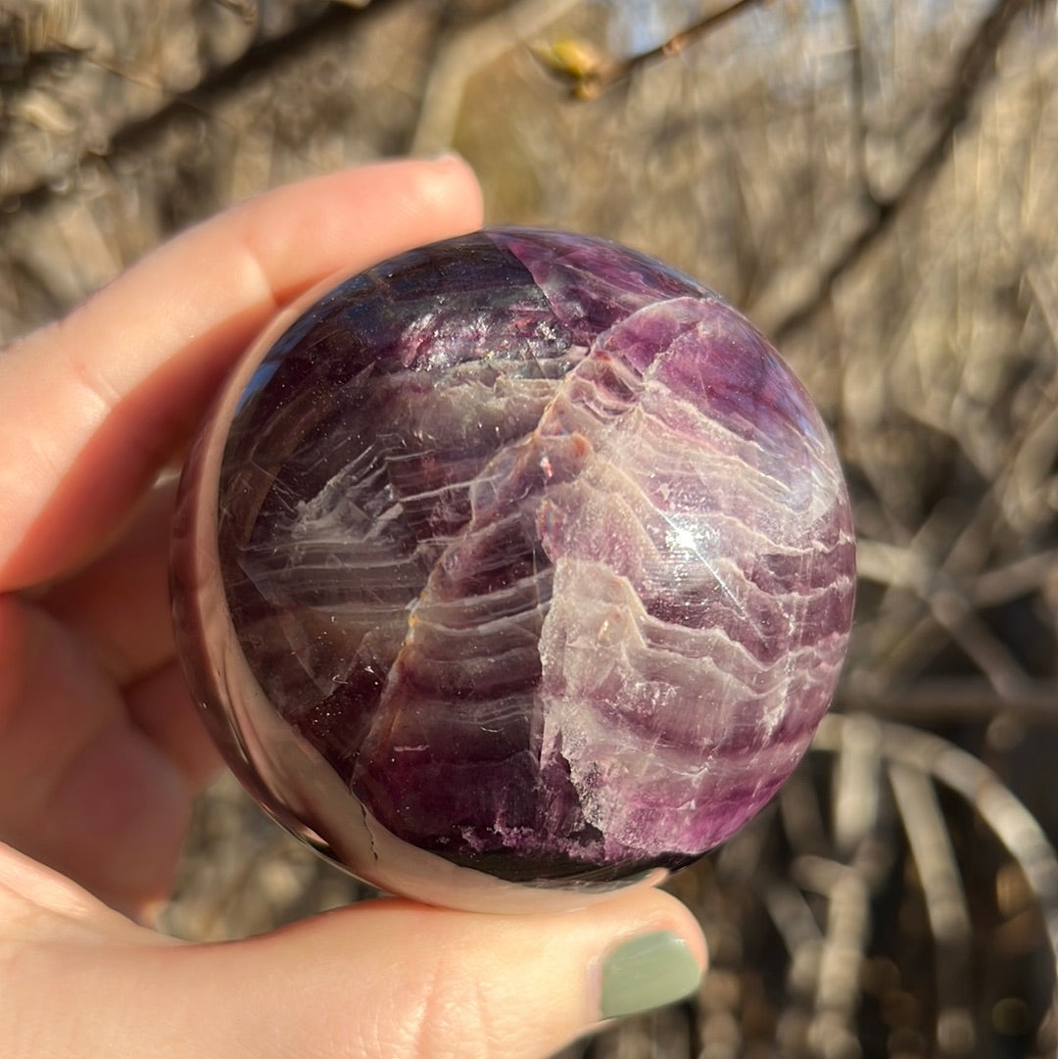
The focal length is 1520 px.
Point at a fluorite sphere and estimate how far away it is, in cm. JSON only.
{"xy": [511, 573], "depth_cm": 14.7}
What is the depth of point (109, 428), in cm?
21.1
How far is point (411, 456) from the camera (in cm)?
15.0
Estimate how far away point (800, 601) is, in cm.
15.8
